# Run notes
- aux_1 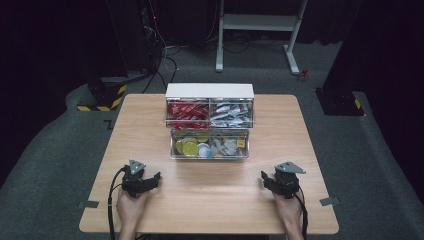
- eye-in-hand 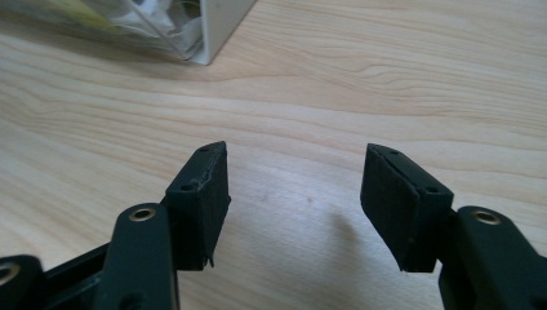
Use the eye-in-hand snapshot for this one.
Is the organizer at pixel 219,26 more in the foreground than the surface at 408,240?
No

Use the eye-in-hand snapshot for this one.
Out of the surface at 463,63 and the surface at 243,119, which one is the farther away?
The surface at 463,63

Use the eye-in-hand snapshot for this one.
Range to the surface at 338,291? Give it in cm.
10.2 cm

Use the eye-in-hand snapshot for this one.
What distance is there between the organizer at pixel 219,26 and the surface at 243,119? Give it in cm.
6.1 cm

